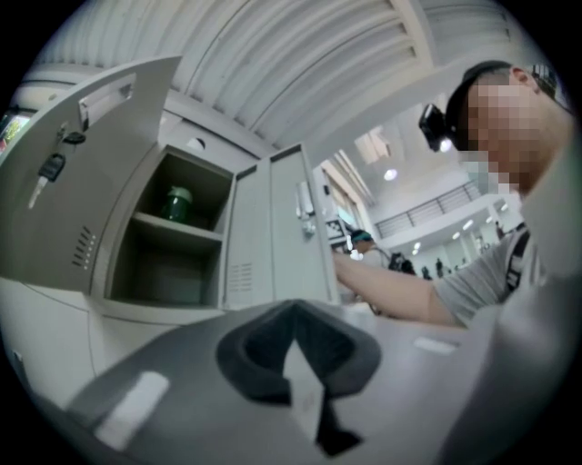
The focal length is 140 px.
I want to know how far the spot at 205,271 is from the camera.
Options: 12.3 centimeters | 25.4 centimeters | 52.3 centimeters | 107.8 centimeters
52.3 centimeters
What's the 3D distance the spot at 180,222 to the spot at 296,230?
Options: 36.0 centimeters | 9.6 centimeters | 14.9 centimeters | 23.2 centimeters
36.0 centimeters
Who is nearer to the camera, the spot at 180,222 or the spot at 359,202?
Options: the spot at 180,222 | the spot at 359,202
the spot at 180,222
